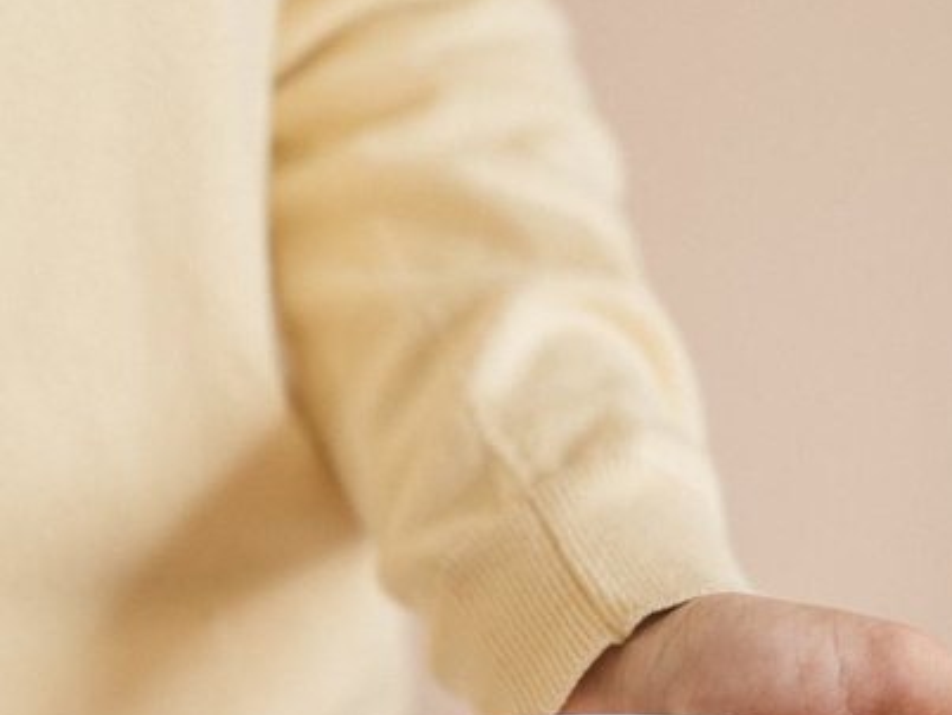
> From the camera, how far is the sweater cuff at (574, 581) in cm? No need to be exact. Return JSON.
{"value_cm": 69}
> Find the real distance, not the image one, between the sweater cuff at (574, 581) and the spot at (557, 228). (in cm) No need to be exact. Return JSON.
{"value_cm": 12}
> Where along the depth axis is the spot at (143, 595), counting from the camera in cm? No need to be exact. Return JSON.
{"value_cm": 74}
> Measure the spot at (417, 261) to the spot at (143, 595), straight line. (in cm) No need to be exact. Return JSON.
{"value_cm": 11}
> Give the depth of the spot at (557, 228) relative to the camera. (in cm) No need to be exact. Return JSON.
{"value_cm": 76}
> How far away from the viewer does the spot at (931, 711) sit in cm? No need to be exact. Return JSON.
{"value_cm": 65}
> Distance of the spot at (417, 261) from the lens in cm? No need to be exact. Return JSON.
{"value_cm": 77}
